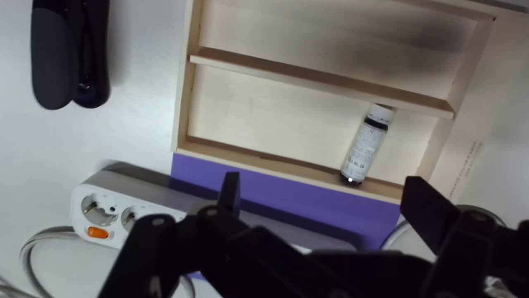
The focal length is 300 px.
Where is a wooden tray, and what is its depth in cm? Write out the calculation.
Location: (291, 62)
Opposite edges: (178, 80), (501, 107)
Size in the image = √((501 − 178)² + (107 − 80)²) = 324 px
Real size ≈ 29.1 cm
Distance from the camera = focal length × real size / size in the image = 300 × 29.1 / 324 = 26.9 cm
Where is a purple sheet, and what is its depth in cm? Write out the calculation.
Location: (362, 215)
Opposite edges: (184, 182), (391, 230)
Size in the image = √((391 − 184)² + (230 − 182)²) = 212 px
Real size ≈ 24.3 cm
Distance from the camera = focal length × real size / size in the image = 300 × 24.3 / 212 = 34.4 cm
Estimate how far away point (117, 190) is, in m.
0.315
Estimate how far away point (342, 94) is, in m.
0.288
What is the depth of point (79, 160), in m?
0.341
